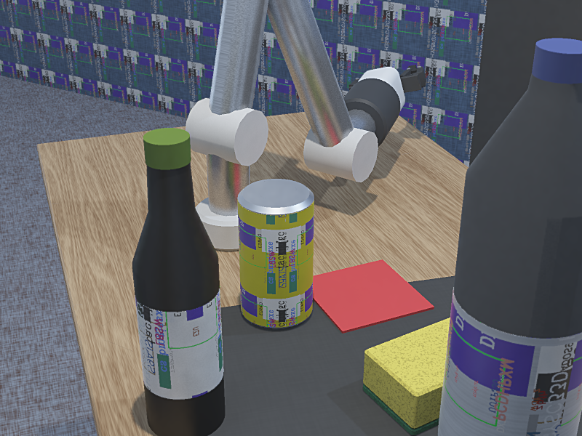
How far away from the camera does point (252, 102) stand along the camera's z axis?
2.753 feet

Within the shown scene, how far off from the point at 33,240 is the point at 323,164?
2.134 metres

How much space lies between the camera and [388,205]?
38.35 inches

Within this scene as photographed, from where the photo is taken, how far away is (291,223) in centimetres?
69.5

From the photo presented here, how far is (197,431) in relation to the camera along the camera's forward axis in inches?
24.26

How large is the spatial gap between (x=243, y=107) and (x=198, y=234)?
295mm

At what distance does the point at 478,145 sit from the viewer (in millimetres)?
1379

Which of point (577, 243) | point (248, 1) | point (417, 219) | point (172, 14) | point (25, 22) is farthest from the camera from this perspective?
point (25, 22)

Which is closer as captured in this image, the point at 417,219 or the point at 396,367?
the point at 396,367

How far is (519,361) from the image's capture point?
48.0 cm

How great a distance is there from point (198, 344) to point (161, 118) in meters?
3.410

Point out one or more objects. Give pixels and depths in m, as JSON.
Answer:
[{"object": "can", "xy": [276, 252], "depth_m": 0.705}]

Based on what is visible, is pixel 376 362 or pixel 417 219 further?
pixel 417 219

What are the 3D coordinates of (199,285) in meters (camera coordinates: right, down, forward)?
(-0.062, 0.046, 0.563)

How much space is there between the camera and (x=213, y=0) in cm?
355.8

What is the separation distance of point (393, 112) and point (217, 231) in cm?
28.1

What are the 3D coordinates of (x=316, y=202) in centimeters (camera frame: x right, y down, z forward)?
(3.0, -1.8, 98.1)

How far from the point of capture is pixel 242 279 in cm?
73.9
